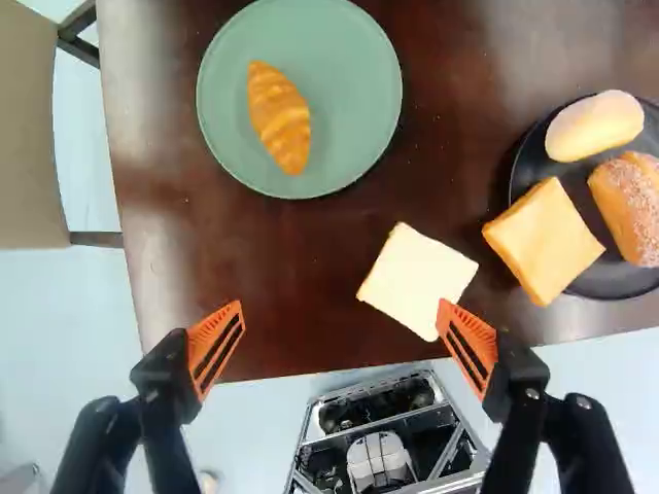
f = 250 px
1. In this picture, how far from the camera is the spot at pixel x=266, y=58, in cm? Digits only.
30.5
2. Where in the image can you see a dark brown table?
x=165, y=248
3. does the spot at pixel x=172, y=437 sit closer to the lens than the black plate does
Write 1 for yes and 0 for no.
1
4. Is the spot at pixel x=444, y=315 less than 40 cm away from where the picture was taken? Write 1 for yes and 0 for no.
1
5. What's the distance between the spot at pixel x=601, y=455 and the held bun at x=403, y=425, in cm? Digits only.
No held bun in this image
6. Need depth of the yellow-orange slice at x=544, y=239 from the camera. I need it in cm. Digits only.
27.4
